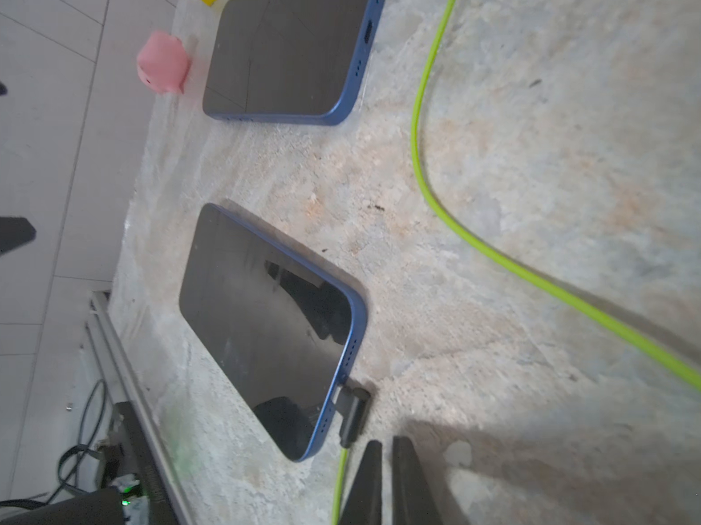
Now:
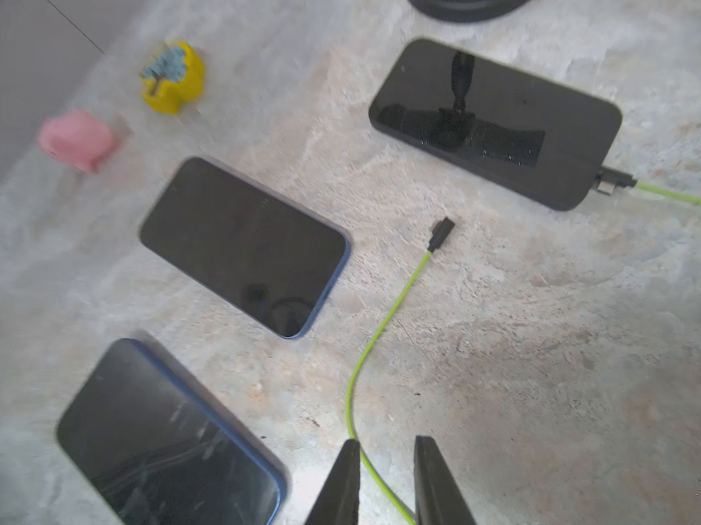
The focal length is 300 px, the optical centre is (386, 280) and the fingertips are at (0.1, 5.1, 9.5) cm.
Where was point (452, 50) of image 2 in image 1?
out of view
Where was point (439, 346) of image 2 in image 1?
out of view
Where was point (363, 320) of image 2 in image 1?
[421, 40]
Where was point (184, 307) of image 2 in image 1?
[245, 157]
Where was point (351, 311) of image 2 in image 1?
[404, 40]
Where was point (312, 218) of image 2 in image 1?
out of view
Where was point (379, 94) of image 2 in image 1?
out of view
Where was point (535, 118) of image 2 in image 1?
out of view
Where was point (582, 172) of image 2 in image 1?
out of view
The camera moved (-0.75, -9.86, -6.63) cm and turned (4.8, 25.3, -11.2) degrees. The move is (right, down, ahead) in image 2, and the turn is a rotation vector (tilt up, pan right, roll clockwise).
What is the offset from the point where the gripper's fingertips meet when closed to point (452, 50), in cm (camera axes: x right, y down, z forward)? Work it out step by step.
In image 1: out of view, so can't triangulate
Depth by eye ≈ 21.1 cm
Right of the camera ≈ 4.6 cm
Down from the camera ≈ -15.2 cm
Offset = (right, down, depth) - fingertips = (4.6, -15.2, 21.1) - (0.1, 5.1, 9.5) = (4.5, -20.3, 11.6) cm
Between the fingers? no
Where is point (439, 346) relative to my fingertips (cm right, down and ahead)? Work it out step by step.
In image 1: out of view, so can't triangulate
Depth by eye ≈ 17.2 cm
Right of the camera ≈ 3.0 cm
Down from the camera ≈ 3.6 cm
Offset = (right, down, depth) - fingertips = (3.0, 3.6, 17.2) - (0.1, 5.1, 9.5) = (2.9, -1.5, 7.7) cm
Between the fingers? no
